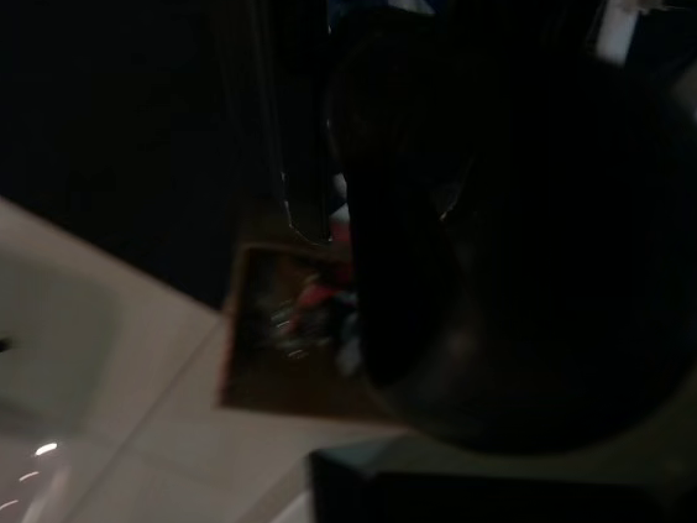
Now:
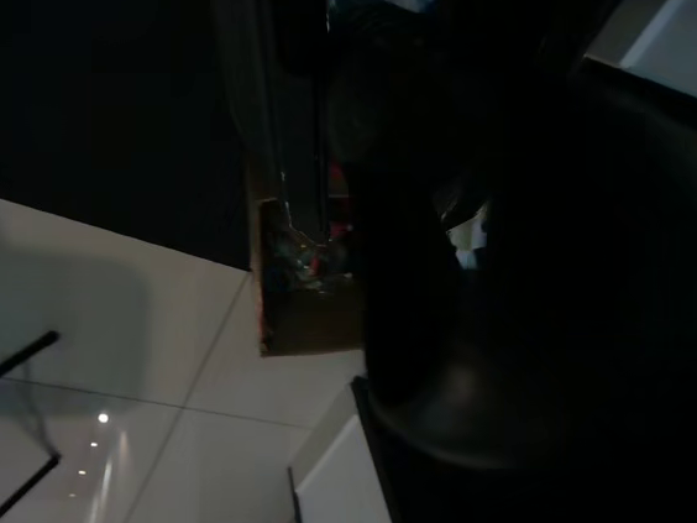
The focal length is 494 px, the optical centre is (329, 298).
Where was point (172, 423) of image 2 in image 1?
[109, 464]
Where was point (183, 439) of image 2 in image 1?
[117, 484]
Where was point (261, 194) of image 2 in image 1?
[251, 237]
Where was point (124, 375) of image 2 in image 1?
[70, 400]
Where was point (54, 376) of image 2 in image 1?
out of view
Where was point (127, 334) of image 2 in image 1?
[85, 357]
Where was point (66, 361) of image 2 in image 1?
[13, 373]
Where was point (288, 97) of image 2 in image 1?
on the gripper
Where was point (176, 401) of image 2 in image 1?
[118, 440]
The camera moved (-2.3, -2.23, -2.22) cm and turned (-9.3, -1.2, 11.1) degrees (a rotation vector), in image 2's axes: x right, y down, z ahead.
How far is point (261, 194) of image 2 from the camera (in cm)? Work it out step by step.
Same point in image 1: (251, 237)
Lens distortion: small
Without the rotation = (251, 237) rotated by (9.3, 1.2, -11.1) degrees = (241, 170)
Parallax in y = 170 − 194 = -24 px
Pixels from centre = 170 − 298 = -128 px
Depth = (focal length × move down − pixels from centre × move ahead) ÷ parallax = (494 × (-2.23) − (-128) × (-2.22)) ÷ (-24) = (-1101.62 − 284.16) ÷ (-24) = -1385.78 ÷ (-24) = 57.7 cm
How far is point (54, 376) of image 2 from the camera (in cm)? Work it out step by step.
Same point in image 1: out of view, so can't triangulate
Estimated depth ≈ 85.3 cm
